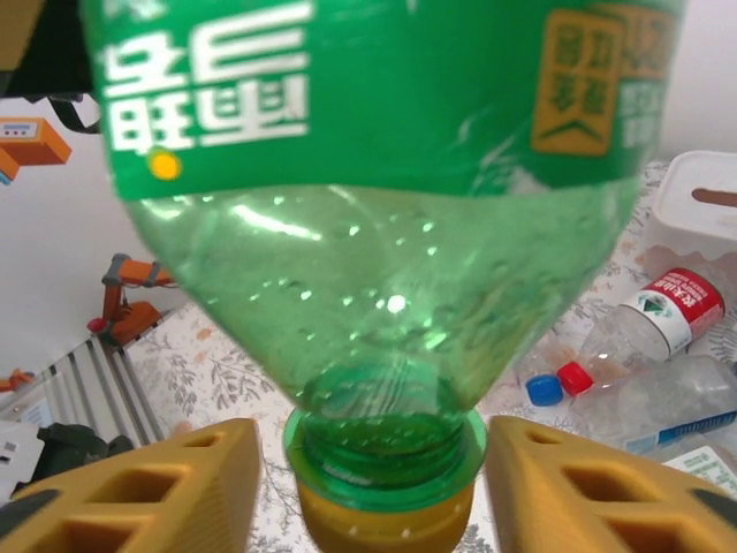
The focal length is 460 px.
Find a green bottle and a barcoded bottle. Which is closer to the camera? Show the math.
Green bottle: pixel (385, 187), depth ≈ 5.3 cm
Barcoded bottle: pixel (638, 414), depth ≈ 36.1 cm
Comparison: 5.3 < 36.1
Answer: green bottle
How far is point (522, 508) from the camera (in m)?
0.07
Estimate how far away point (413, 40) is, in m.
0.05
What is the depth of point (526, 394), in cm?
43.2
